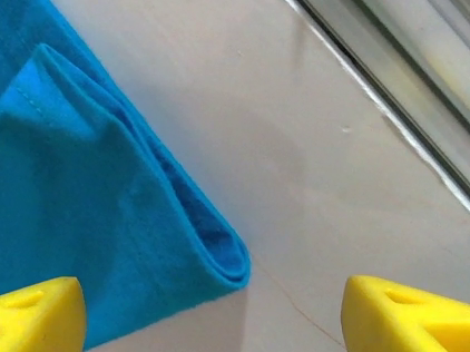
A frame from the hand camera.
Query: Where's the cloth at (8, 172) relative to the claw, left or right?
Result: I'd say left.
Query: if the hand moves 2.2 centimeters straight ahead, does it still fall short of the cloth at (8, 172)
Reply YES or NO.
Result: YES.
